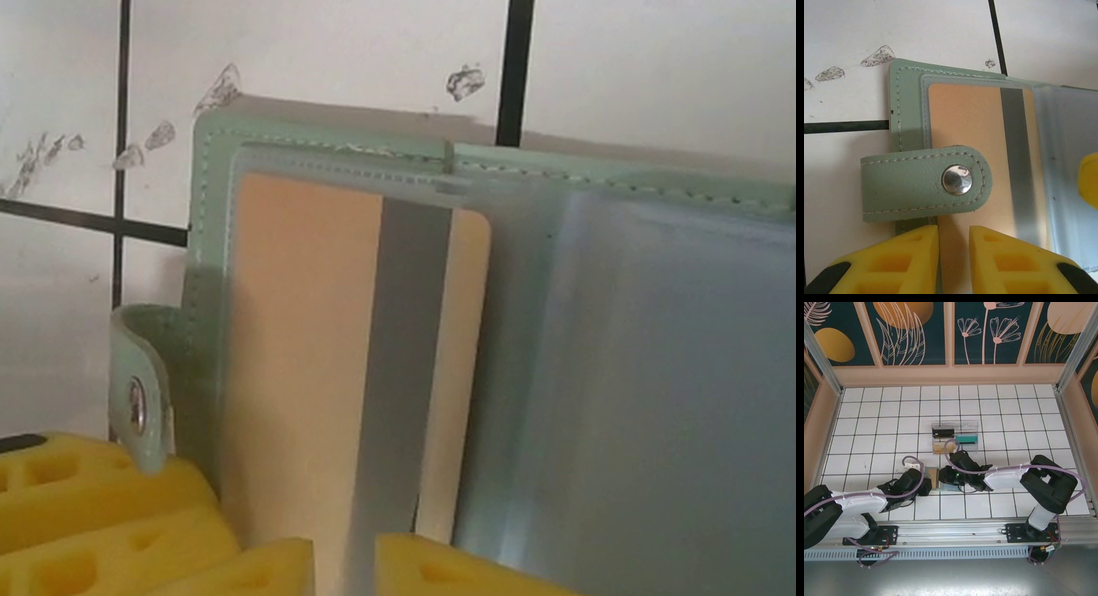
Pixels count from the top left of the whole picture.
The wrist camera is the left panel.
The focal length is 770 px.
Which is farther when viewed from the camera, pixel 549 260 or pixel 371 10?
pixel 371 10

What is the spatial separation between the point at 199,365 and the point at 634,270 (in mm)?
89

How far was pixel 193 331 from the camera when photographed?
0.151 m

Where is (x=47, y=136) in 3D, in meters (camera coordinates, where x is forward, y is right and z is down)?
(0.191, -0.091, -0.042)

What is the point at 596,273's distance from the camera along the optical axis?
9.8 cm

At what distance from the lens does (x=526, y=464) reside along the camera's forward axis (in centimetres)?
10.5

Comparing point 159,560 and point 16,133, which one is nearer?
point 159,560

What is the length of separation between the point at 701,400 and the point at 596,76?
4.3 centimetres

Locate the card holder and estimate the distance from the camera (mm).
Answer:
(678, 401), 92 mm

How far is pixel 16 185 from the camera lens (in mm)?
203

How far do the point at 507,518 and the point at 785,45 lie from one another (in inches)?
2.66

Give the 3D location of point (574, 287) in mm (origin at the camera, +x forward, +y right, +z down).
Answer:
(100, 22, -1)

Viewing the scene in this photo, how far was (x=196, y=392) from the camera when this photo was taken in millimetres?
150

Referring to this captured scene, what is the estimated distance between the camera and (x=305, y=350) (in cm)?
12.6

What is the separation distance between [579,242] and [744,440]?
1.19 inches

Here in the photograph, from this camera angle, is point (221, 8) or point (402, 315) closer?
point (402, 315)

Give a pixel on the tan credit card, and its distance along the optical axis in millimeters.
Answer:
[291,325], 129 millimeters

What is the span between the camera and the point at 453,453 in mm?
111

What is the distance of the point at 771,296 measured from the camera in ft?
0.282
